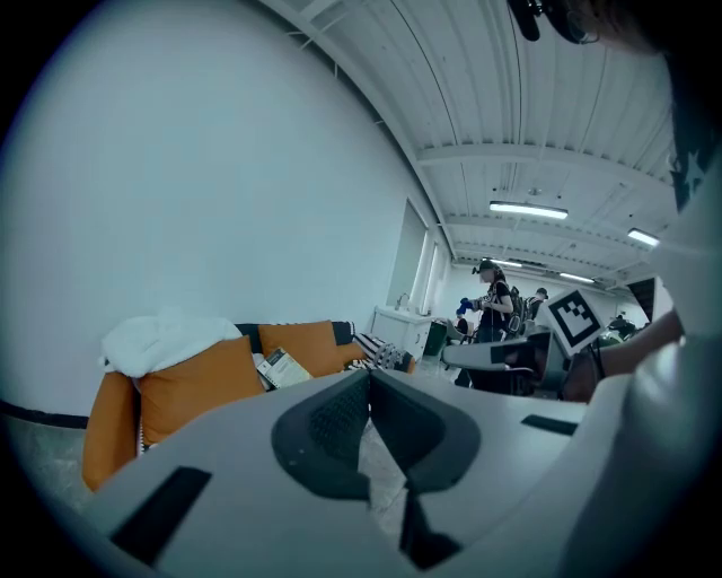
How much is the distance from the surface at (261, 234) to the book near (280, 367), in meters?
0.72 metres
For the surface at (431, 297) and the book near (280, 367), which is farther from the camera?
the surface at (431, 297)
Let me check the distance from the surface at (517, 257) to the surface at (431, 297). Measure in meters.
2.61 metres
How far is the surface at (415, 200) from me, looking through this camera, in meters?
2.39 metres
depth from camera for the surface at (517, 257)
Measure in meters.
3.55 metres
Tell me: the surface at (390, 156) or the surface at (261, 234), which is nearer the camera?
the surface at (261, 234)
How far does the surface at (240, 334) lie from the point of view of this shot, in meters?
0.75 metres
